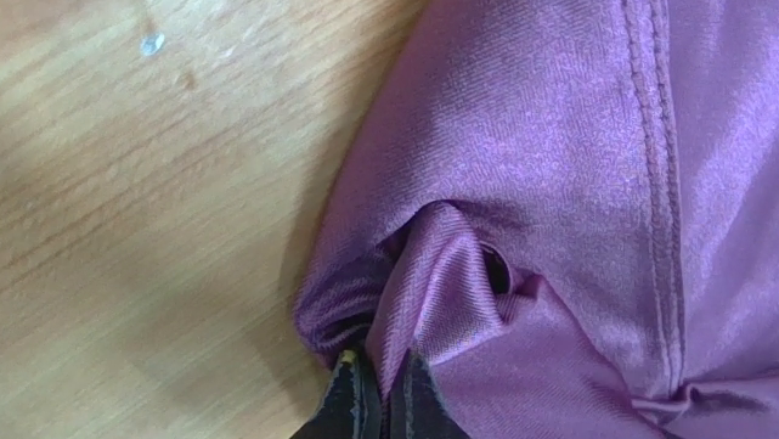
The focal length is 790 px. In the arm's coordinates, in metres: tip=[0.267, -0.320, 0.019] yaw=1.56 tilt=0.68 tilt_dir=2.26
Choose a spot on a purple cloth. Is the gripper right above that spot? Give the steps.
Purple cloth: at (673, 106)
Spot straight below the gripper: (360, 346)
Gap right in the picture ≈ 0.076 m
Gap up in the picture ≈ 0.040 m
Picture right, in the arm's axes = (cos(yaw), sin(yaw)) = (cos(1.56), sin(1.56)) = (0.011, 1.000)
Picture up, in the arm's axes = (-sin(yaw), cos(yaw)) = (-1.000, 0.011)
Move = gap right * picture right + gap up * picture up = 0.076 * (0.011, 1.000) + 0.040 * (-1.000, 0.011) = (-0.039, 0.076) m
Target = tip + move = (0.267, -0.320) + (-0.039, 0.076) = (0.228, -0.244) m
Length of the move = sqrt((-0.039)^2 + 0.076^2) = 0.085 m
Lined up (within 0.02 m)? 0.085 >= 0.02, so no
